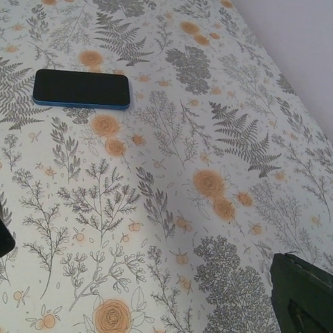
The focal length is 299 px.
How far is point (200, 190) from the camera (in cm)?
41.7
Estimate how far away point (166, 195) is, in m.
0.40
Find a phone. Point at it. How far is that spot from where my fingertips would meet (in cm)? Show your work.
Where the fingertips would meet: pixel (133, 275), depth ≈ 9.5 cm
Phone: pixel (82, 89), depth ≈ 46.3 cm
Forward = object depth − fingertip depth = 46.3 − 9.5 = 36.8 cm
Right of the fingertips ≈ -7.2 cm
Down from the fingertips ≈ -15.8 cm
Total distance = √(forward² + right² + down²) = √(36.8² + (-7.2)² + (-15.8)²) = 40.7 cm
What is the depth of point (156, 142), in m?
0.45
